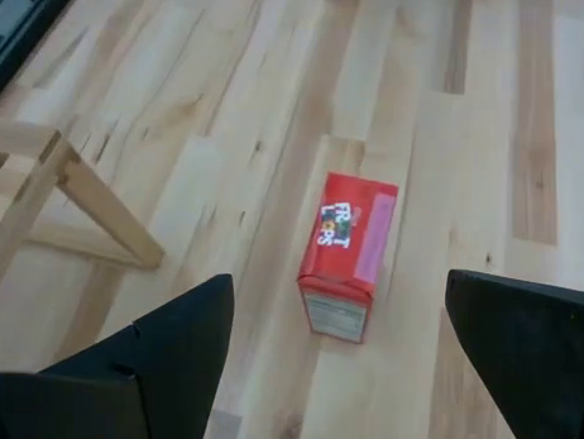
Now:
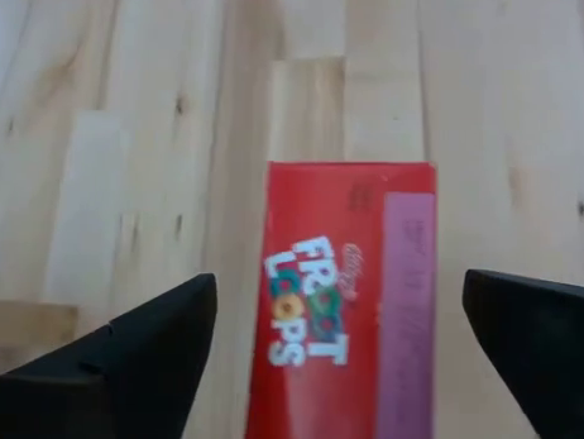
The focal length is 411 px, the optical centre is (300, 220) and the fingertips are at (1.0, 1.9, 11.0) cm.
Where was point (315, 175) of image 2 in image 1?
[348, 182]
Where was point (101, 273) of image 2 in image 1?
[186, 235]
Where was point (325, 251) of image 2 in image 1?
[347, 207]
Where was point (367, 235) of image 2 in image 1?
[365, 205]
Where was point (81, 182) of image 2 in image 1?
[184, 177]
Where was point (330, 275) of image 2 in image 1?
[347, 216]
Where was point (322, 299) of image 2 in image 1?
[343, 224]
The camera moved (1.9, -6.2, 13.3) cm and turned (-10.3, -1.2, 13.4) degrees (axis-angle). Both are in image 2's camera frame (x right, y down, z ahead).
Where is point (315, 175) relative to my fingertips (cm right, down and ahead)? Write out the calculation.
In image 1: (348, 182)
Lens distortion: small
Without the rotation = (348, 182) rotated by (10.3, 1.2, -13.4) degrees = (339, 94)
Disparity in y = 94 - 175 = -81 px
Pixels from centre = 94 - 220 = -126 px
Depth = (focal length × move down - pixels from centre × move ahead) / disparity = (411 × (-6.2) - (-126) × 13.3) / (-81) = (-2548.2 - (-1675.8)) / (-81) = -872.4 / (-81) = 10.8 cm
Right of the camera = (x - centre x) × depth / focal length = (315 - 300) × 10.8 / 411 = 0.4 cm
Down from the camera = (y - centre y) × depth / focal length = (175 - 220) × 10.8 / 411 = -1.2 cm
Offset = (right, down, depth) - fingertips = (0.4, -1.2, 10.8) - (1.0, 1.9, 11.0) = (-0.6, -3.1, -0.2) cm
Between the fingers? no
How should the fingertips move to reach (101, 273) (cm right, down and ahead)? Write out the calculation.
In image 1: (186, 235)
Lens distortion: small
Without the rotation = (186, 235) rotated by (10.3, 1.2, -13.4) degrees = (193, 187)
Disparity in x = 193 - 101 = 92 px
Pixels from centre = 193 - 300 = -107 px
Depth = (focal length × move right - pixels from centre × move ahead) / disparity = (411 × 1.9 - (-107) × 13.3) / 92 = (780.9 - (-1423.1)) / 92 = 2204 / 92 = 24.0 cm
Right of the camera = (x - centre x) × depth / focal length = (101 - 300) × 24.0 / 411 = -11.6 cm
Down from the camera = (y - centre y) × depth / focal length = (273 - 220) × 24.0 / 411 = 3.1 cm
Offset = (right, down, depth) - fingertips = (-11.6, 3.1, 24.0) - (1.0, 1.9, 11.0) = (-12.6, 1.2, 13.0) cm
Between the fingers? no
